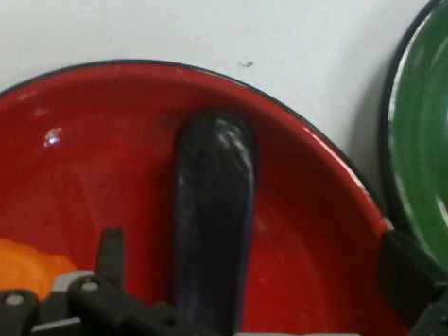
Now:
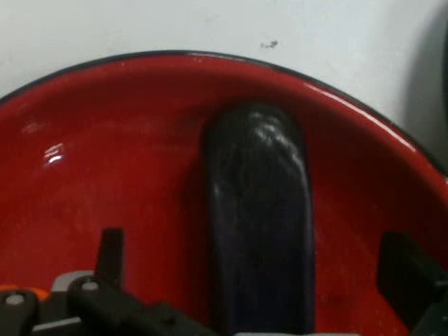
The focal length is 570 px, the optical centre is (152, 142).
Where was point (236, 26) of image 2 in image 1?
[220, 45]
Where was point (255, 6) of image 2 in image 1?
[238, 29]
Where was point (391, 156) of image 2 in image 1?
[326, 168]
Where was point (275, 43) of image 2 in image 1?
[251, 63]
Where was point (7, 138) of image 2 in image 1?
[16, 119]
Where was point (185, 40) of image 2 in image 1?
[176, 52]
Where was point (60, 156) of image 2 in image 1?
[59, 139]
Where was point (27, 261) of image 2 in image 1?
[22, 223]
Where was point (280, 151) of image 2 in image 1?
[235, 154]
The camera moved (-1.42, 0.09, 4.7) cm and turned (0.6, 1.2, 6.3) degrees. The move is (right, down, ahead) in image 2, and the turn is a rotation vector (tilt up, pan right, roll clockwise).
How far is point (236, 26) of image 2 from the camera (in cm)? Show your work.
Match in image 1: (220, 45)
Lens distortion: small
Without the rotation = (220, 45) rotated by (-0.6, -1.2, -6.3) degrees = (197, 45)
Parallax in x = 197 − 236 = -39 px
Pixels from centre = 197 − 152 = 45 px
Depth = (focal length × move right − pixels from centre × move ahead) ÷ parallax = (570 × (-1.42) − 45 × 4.7) ÷ (-39) = (-809.4 − 211.5) ÷ (-39) = -1020.9 ÷ (-39) = 26.2 cm
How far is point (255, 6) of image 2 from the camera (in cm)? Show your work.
Match in image 1: (238, 29)
Lens distortion: small
Without the rotation = (238, 29) rotated by (-0.6, -1.2, -6.3) degrees = (213, 27)
Parallax in x = 213 − 255 = -42 px
Pixels from centre = 213 − 152 = 61 px
Depth = (focal length × move right − pixels from centre × move ahead) ÷ parallax = (570 × (-1.42) − 61 × 4.7) ÷ (-42) = (-809.4 − 286.7) ÷ (-42) = -1096.1 ÷ (-42) = 26.1 cm
